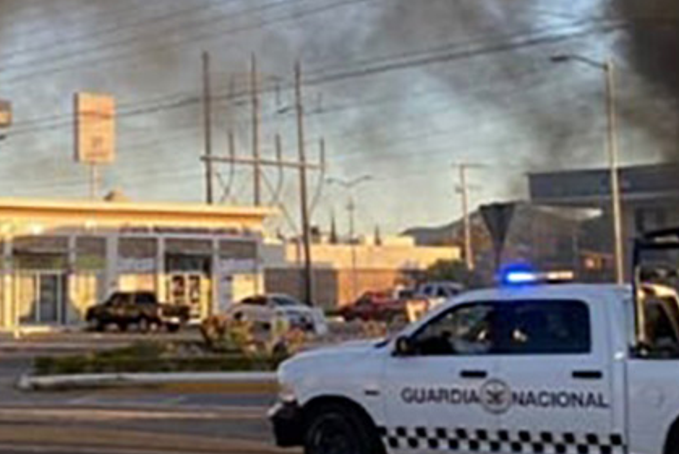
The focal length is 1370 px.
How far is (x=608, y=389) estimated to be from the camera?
9551 millimetres

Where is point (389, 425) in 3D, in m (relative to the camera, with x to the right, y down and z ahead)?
(0.37, 1.48, 10.40)

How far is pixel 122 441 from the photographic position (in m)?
14.4

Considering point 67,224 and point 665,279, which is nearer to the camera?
point 665,279

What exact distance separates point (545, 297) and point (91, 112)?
183ft

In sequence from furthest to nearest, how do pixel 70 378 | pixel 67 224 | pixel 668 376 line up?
pixel 67 224 > pixel 70 378 > pixel 668 376

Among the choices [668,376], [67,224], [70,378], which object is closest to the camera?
[668,376]

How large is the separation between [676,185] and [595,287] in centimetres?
1149

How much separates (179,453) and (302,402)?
2.94 m

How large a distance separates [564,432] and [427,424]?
3.48ft

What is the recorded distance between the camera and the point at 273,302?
4457 cm

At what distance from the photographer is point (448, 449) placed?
1019cm

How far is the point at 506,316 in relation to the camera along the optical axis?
1013cm

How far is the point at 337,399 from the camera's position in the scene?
418 inches

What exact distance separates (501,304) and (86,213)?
47405 millimetres

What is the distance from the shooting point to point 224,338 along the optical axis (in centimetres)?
2710

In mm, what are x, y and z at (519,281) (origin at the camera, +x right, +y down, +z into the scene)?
(1359, 418, 10816)

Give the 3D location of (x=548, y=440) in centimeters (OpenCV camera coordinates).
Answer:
(142, 147, 974)

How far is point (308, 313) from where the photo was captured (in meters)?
39.9

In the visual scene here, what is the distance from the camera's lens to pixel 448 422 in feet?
33.3

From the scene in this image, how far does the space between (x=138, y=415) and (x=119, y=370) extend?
21.2ft

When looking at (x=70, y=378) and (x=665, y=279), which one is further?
(x=70, y=378)
